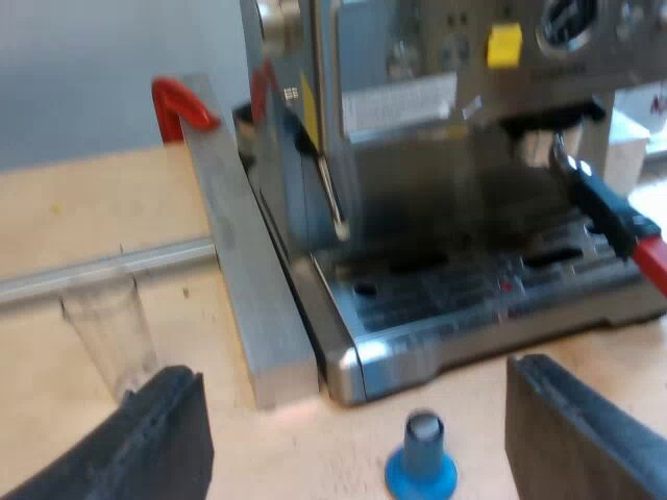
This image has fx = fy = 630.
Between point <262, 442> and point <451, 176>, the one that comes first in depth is point <262, 442>.
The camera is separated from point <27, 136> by 111 cm.
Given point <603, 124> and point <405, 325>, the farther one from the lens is point <603, 124>.
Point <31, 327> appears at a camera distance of 58 cm.
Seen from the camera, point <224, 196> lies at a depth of 64 cm.
